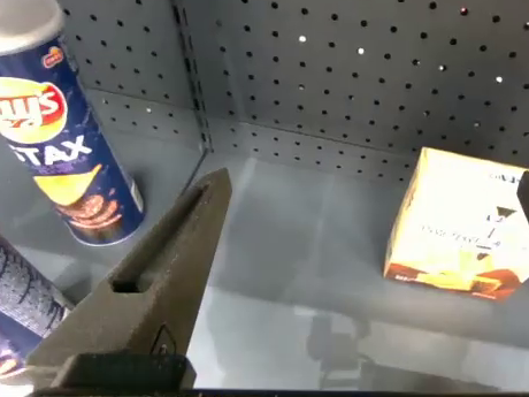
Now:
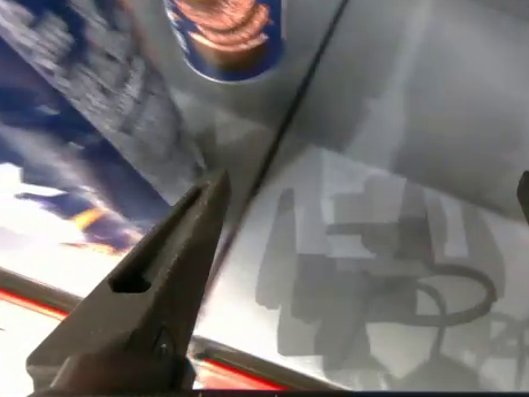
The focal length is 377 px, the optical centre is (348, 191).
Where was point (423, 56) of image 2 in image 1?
[245, 205]
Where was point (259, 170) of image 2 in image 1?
hidden
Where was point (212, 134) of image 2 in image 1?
[87, 280]
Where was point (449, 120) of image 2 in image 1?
[262, 246]
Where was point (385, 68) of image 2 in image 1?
[218, 217]
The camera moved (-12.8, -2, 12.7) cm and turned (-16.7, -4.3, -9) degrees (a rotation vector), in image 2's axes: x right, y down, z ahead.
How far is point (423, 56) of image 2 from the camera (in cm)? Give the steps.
In image 1: (245, 205)
Lens distortion: small
Without the rotation = (245, 205) rotated by (16.7, 4.3, 9) degrees = (279, 79)
Shift in x = 279 − 423 = -144 px
Pixels from centre = 279 − 348 = -69 px
Depth = (focal length × move right − pixels from centre × move ahead) / shift = (377 × (-12.8) − (-69) × 12.7) / (-144) = (-4825.6 − (-876.3)) / (-144) = -3949.3 / (-144) = 27.4 cm
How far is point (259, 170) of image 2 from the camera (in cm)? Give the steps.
In image 1: hidden, so can't triangulate
Estimated depth ≈ 23.7 cm
